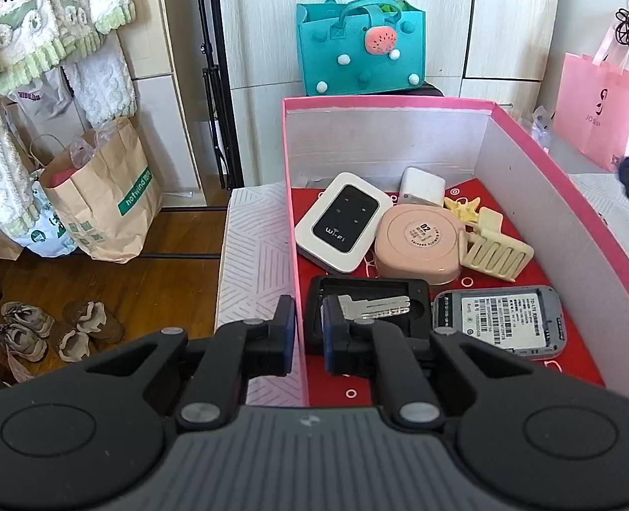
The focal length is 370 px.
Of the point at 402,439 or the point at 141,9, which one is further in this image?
the point at 141,9

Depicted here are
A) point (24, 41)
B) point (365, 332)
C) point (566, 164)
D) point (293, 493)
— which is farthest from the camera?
point (566, 164)

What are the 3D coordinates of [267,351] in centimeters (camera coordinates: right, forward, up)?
(-1.3, 10.0, -2.6)

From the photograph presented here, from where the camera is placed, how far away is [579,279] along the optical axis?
0.718 ft

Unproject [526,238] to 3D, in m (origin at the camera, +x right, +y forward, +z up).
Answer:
(0.184, 0.287, 0.011)

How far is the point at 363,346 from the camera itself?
0.105 meters

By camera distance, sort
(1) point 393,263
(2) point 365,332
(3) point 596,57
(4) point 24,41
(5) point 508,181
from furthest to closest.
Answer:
(3) point 596,57, (4) point 24,41, (5) point 508,181, (1) point 393,263, (2) point 365,332

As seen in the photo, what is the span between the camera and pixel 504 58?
37.45 inches

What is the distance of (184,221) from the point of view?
1274 mm

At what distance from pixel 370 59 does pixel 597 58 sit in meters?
0.658

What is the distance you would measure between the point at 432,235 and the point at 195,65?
1090 millimetres

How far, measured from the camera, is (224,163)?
1184 mm

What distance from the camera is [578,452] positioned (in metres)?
0.043

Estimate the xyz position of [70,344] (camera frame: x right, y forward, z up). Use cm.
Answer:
(-70.7, 90.2, -27.8)

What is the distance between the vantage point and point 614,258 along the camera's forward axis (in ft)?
0.594

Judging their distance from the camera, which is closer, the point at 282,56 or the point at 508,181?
the point at 508,181

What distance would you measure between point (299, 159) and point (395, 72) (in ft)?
1.952

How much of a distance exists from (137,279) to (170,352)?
116.0 centimetres

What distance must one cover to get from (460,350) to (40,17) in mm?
835

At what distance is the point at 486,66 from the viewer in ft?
3.173

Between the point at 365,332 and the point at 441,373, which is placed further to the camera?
the point at 365,332

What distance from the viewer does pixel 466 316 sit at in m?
0.249

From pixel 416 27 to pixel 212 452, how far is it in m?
0.880
